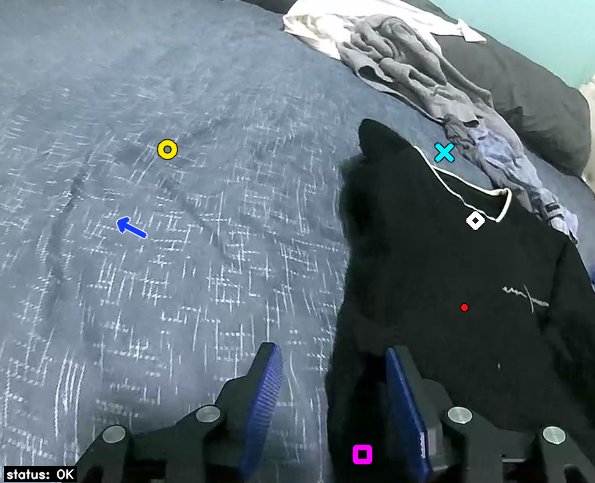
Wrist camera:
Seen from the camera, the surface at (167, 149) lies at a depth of 20.0 cm.
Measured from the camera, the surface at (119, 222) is 15.0 cm away.
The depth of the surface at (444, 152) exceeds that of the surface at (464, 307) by 22.5 cm.
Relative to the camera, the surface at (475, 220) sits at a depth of 29.1 cm.
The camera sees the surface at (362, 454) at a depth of 11.6 cm.
